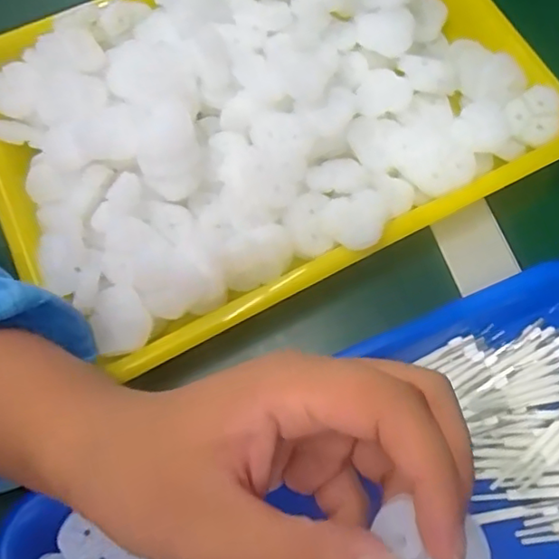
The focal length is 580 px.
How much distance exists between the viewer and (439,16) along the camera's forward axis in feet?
1.23

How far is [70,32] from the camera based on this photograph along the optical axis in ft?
1.29

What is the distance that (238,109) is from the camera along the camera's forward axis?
0.35 m

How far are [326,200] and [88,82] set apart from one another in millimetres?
173

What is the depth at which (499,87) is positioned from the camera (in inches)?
13.48

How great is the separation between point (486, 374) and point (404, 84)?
0.19 meters

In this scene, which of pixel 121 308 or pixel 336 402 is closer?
pixel 336 402

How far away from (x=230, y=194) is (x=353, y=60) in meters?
0.12

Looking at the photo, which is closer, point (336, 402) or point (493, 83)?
point (336, 402)

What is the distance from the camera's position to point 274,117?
0.34 m

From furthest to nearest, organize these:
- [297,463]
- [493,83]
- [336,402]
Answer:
[493,83], [297,463], [336,402]

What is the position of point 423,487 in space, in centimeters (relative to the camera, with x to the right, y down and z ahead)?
(4.2, 5.9, 16.3)

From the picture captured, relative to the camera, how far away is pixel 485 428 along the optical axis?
0.29 meters

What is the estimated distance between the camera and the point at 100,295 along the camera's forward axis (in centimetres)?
32.9

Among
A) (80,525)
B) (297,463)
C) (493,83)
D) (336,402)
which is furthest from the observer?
(493,83)

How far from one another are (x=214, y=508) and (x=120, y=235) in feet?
0.62

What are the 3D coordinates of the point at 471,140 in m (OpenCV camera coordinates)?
(0.115, -0.083, 0.325)

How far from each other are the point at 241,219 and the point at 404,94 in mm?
128

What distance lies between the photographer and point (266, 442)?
0.637 feet

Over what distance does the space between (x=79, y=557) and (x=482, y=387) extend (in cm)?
21.2

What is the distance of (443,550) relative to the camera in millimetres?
156

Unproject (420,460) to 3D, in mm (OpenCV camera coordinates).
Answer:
(42, 52, 166)

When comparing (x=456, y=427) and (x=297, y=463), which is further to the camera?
(x=297, y=463)
